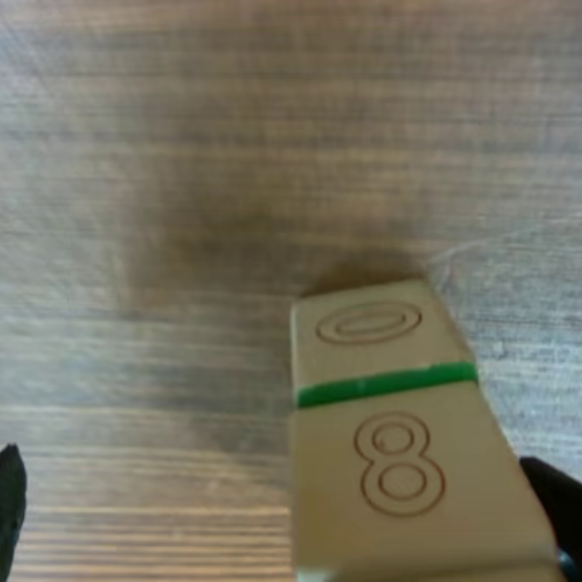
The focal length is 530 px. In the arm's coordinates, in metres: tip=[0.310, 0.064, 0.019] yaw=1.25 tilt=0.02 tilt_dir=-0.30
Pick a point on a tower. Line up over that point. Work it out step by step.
Tower: pixel (392, 422)
Where the gripper would land: (266, 380)
Offset right in the picture: about 0.019 m
Offset up in the picture: about 0.019 m (measured in the arm's xy plane; from this camera angle, the point appears below the landing spot)
Picture right, in the arm's axes = (cos(yaw), sin(yaw)) = (cos(1.25), sin(1.25)) = (0.315, 0.949)
Picture up, in the arm's axes = (-sin(yaw), cos(yaw)) = (-0.949, 0.315)
Move = offset right * picture right + offset up * picture up = 0.019 * (0.315, 0.949) + 0.019 * (-0.949, 0.315) = (-0.012, 0.024) m
Target = tip + move = (0.310, 0.064) + (-0.012, 0.024) = (0.298, 0.088) m
Distance to move = sqrt((-0.012)^2 + 0.024^2) = 0.027 m
Lined up to begin with (within 0.02 m)? 0.027 >= 0.02, so no
